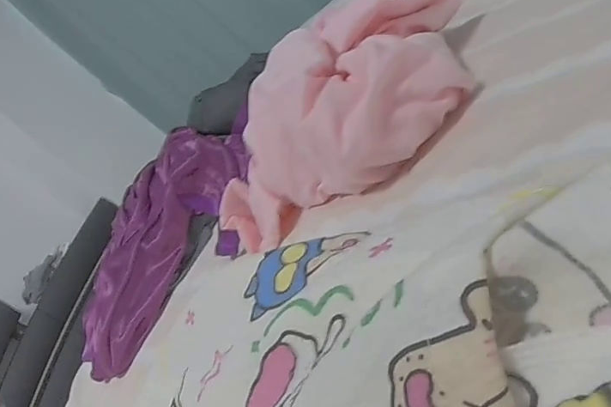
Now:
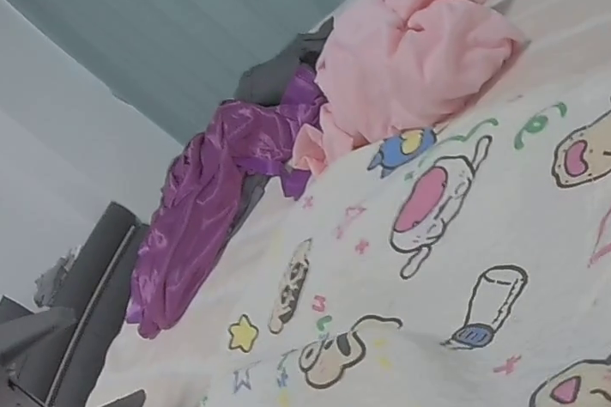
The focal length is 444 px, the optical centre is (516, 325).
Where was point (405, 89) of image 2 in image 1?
[324, 156]
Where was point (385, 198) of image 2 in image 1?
[241, 363]
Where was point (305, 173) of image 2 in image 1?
[233, 236]
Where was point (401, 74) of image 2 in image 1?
[318, 137]
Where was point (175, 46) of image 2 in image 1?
[166, 40]
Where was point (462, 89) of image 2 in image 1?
[391, 155]
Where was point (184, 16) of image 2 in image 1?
[175, 10]
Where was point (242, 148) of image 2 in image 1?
[188, 185]
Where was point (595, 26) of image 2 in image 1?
[558, 74]
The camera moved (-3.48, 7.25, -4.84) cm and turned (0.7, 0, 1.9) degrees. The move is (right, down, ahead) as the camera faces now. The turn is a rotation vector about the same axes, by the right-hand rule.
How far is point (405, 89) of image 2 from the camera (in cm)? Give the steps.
In image 1: (324, 156)
Lens distortion: too large to triangulate
Depth by eye: about 27.8 cm
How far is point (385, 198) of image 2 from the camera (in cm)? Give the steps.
In image 1: (241, 363)
Lens distortion: too large to triangulate
Depth by eye: about 18.2 cm
